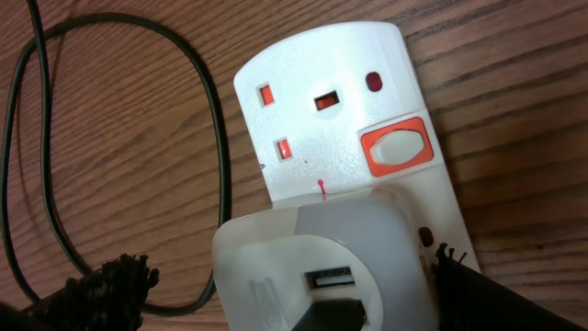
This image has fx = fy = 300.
How far is the white adapter at pixel column 345, row 143 from my fingertips? Use metres. Digits only.
0.047

